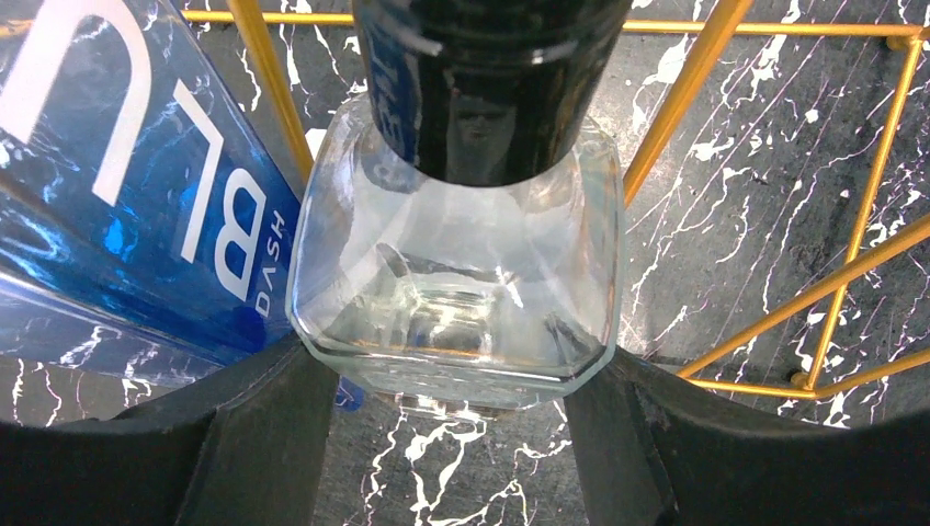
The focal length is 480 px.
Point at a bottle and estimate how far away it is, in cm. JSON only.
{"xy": [453, 295], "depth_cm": 9.0}
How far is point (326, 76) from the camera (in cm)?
24.6
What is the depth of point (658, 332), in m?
0.284
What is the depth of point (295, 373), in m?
0.107
